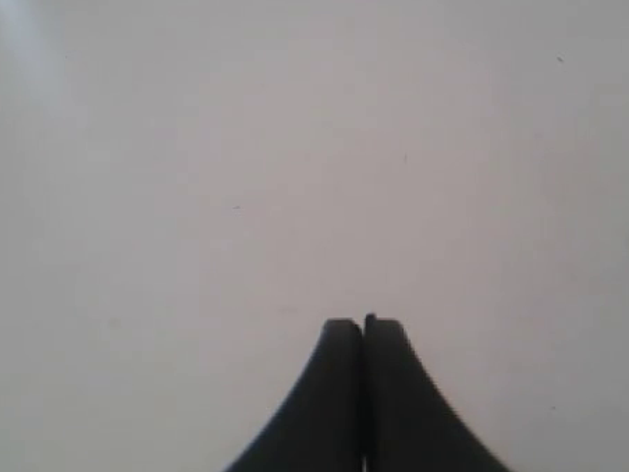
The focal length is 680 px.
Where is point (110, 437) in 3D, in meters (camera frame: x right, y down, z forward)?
(-0.071, 0.070, 0.252)

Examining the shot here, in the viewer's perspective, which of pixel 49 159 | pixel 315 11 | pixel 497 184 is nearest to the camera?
pixel 497 184

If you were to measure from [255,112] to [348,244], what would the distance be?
0.12 m

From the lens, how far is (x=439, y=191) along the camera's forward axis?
322mm

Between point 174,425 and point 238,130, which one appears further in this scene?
point 238,130

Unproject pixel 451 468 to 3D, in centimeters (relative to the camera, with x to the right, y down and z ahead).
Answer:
(1.5, 2.5, 7.5)

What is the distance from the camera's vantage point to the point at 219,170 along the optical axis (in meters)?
0.35

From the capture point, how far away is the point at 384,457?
0.262 ft

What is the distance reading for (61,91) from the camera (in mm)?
412

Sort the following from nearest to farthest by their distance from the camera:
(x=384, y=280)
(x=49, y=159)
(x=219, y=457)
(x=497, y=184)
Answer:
1. (x=219, y=457)
2. (x=384, y=280)
3. (x=497, y=184)
4. (x=49, y=159)

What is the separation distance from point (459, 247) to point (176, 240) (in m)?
0.13

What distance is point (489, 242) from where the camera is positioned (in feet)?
0.97

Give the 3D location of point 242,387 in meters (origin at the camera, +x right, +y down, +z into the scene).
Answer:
(-0.026, 0.056, 0.260)

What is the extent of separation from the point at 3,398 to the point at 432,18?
1.055 feet

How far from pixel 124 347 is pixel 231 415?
0.182ft

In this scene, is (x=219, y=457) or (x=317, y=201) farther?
(x=317, y=201)

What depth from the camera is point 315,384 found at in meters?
0.10

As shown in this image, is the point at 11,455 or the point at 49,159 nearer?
the point at 11,455

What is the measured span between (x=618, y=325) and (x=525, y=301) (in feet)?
0.12

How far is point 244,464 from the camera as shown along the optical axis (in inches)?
3.10

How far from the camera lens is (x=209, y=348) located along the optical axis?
0.27 metres

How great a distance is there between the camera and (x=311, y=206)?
12.73 inches

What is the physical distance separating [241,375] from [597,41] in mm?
291
